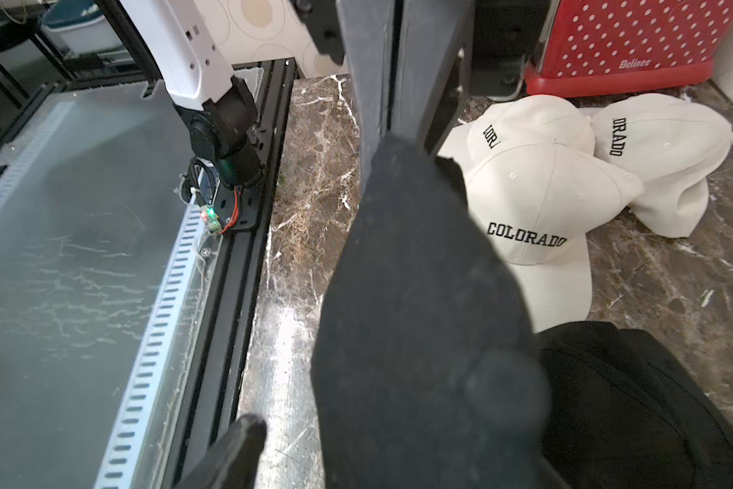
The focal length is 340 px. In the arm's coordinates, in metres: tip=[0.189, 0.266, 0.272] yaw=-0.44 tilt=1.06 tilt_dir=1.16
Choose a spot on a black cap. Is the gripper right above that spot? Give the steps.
Black cap: at (645, 448)
Going straight down, the gripper lands at: (389, 467)
Error right in the picture ≈ 0.165 m
Error up in the picture ≈ 0.006 m
Picture right, in the arm's axes = (cos(yaw), sin(yaw)) = (cos(-0.44), sin(-0.44)) = (0.905, -0.426)
Picture up, in the arm's axes = (-sin(yaw), cos(yaw)) = (0.426, 0.905)
Move = error right · picture right + error up · picture up = 0.165 · (0.905, -0.426) + 0.006 · (0.426, 0.905) = (0.152, -0.065) m
Goal = tip + move = (0.189, 0.266) + (0.152, -0.065) = (0.341, 0.201) m
Distance to move = √(0.152² + (-0.065)²) = 0.165 m
Lined up (within 0.02 m)? 0.165 ≥ 0.02, so no
